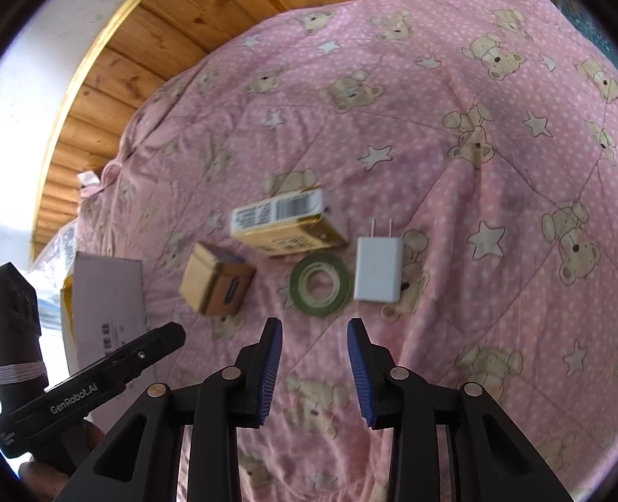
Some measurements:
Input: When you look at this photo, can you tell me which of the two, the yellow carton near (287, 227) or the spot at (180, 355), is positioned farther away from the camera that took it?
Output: the spot at (180, 355)
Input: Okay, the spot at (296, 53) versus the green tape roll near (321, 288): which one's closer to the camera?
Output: the green tape roll near (321, 288)
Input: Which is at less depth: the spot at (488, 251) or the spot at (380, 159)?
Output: the spot at (488, 251)
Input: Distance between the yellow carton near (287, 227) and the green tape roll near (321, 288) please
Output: ~2.2in
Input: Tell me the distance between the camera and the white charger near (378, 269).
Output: ~6.2in
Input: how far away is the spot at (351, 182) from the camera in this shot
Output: ~7.6in
